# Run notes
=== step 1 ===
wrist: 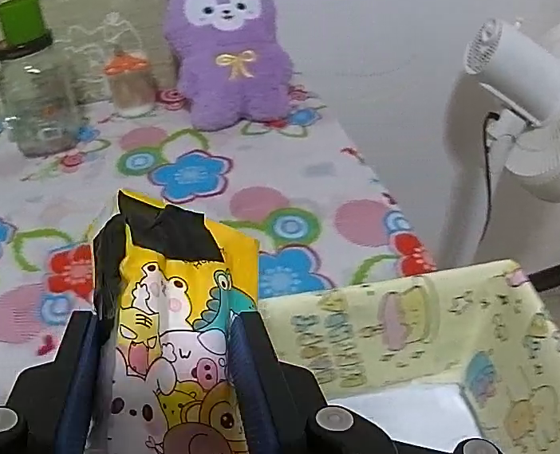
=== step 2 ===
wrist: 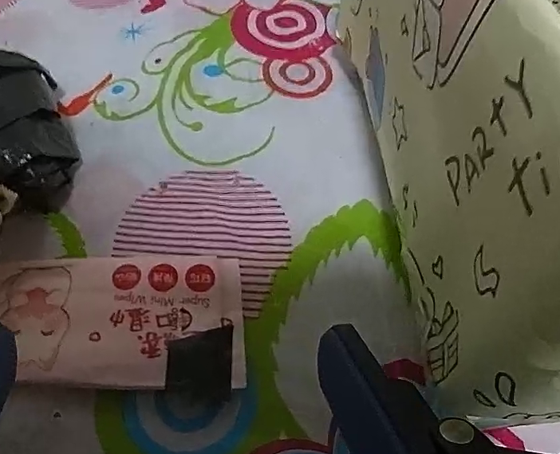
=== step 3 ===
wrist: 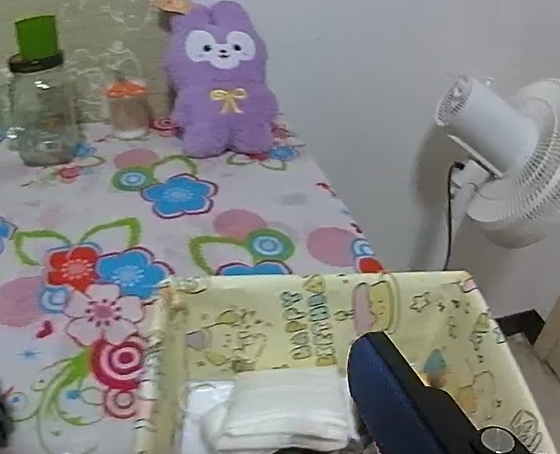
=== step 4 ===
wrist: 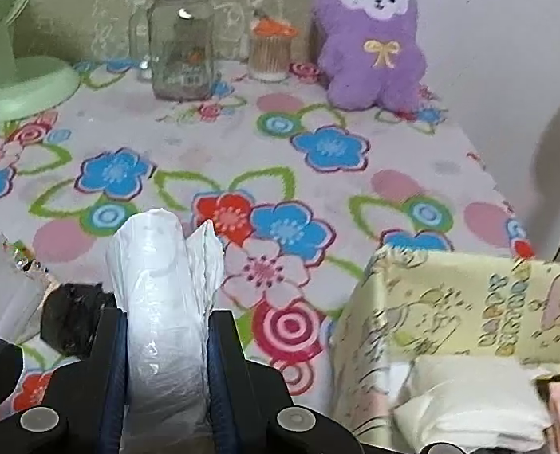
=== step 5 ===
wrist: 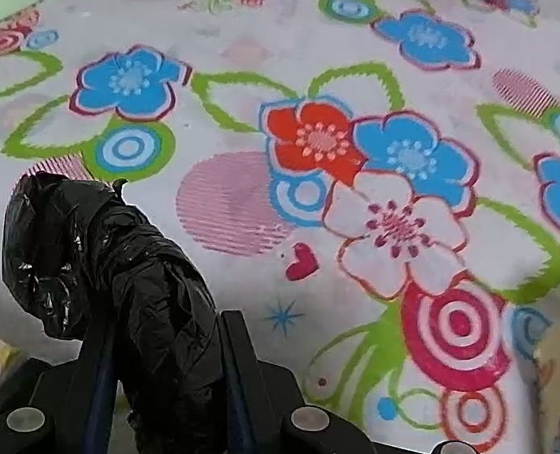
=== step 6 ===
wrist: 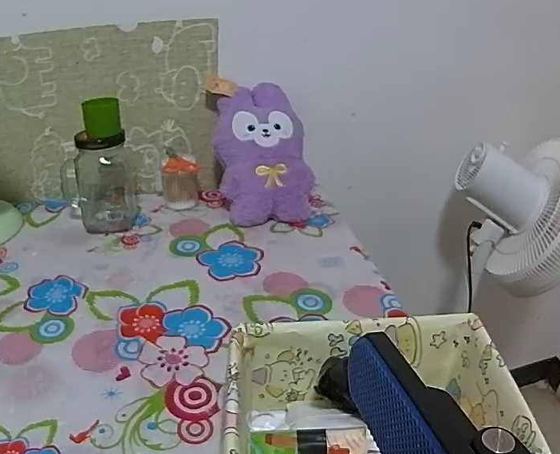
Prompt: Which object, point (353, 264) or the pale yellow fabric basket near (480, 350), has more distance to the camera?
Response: Point (353, 264).

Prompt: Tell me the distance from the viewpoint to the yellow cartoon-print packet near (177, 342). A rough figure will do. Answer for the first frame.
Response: Approx. 0.11 metres.

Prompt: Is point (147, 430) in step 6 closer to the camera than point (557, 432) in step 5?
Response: No.

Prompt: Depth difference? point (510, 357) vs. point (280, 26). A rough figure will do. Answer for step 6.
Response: Approx. 0.53 metres.

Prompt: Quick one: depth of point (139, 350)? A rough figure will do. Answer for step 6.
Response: Approx. 0.46 metres.

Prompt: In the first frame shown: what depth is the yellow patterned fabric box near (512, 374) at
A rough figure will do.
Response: Approx. 0.23 metres.

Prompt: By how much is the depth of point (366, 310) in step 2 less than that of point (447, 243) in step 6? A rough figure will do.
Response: 0.87 metres.

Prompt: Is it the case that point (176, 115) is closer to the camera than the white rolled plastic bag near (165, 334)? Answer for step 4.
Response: No.

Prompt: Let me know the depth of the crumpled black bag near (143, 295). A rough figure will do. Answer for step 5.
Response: Approx. 0.10 metres.

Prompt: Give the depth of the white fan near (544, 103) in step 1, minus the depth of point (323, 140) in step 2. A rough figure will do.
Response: 0.44 metres.

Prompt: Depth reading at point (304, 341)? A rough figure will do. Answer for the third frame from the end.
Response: Approx. 0.32 metres.

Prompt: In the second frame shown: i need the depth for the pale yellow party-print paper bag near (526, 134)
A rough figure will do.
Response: Approx. 0.07 metres.

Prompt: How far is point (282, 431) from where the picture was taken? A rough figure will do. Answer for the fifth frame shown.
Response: Approx. 0.08 metres.

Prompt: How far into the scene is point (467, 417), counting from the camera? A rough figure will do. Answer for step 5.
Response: Approx. 0.17 metres.

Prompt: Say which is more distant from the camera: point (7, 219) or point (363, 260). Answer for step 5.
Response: Point (363, 260).

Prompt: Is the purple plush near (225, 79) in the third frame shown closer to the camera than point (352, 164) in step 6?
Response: Yes.

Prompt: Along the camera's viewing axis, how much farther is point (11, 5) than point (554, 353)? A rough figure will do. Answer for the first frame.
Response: Approx. 0.22 metres.

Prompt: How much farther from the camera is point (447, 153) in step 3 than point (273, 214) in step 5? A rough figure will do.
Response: 0.70 metres.

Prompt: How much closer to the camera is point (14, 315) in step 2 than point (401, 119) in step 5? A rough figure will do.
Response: 0.15 metres.

